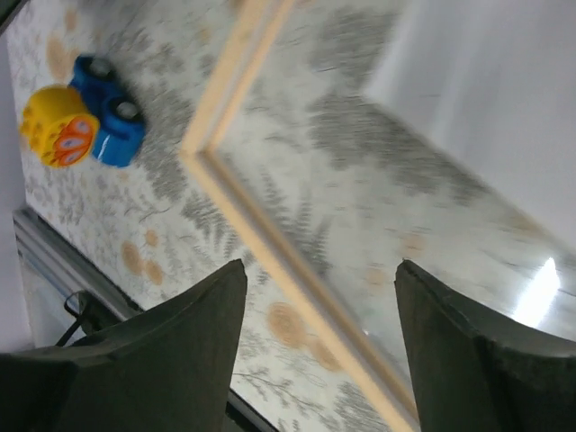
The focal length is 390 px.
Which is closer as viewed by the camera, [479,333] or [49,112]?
[479,333]

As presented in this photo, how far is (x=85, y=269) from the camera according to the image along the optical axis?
52.1 cm

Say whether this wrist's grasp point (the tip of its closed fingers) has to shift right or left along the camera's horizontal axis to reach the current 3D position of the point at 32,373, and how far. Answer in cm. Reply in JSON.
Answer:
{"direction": "left", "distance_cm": 4.2}

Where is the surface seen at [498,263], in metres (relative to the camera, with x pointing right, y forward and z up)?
(0.108, 0.190, -0.024)

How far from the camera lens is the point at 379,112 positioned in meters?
0.212

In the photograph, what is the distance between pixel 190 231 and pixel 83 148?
112 millimetres

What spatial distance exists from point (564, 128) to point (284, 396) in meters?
0.287

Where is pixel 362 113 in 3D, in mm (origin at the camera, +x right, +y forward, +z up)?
(43, 219, 58)

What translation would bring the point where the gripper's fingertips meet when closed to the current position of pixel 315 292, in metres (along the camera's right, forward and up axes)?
(0.007, 0.115, -0.032)

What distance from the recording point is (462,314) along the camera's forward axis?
86 mm

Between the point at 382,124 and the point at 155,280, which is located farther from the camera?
the point at 155,280

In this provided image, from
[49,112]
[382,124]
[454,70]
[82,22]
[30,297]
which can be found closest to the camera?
[454,70]

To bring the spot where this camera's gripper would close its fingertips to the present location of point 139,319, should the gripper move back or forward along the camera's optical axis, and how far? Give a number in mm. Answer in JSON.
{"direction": "back", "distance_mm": 56}

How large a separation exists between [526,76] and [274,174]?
0.162m

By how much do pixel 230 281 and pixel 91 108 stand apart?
274 millimetres

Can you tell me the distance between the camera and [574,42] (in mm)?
149

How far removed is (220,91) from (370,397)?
0.738 feet

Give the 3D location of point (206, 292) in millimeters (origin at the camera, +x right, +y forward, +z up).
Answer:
(-22, 107, -21)

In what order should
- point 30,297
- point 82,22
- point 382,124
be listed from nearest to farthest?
1. point 382,124
2. point 82,22
3. point 30,297

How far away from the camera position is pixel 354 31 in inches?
8.24

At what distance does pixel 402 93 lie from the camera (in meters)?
0.200

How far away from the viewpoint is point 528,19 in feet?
0.516

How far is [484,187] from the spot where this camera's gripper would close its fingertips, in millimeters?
99

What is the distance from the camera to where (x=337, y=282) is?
261 millimetres

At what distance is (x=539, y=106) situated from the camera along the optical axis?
16.3cm

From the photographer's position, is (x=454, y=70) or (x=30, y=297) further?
(x=30, y=297)

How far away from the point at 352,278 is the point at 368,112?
0.106m
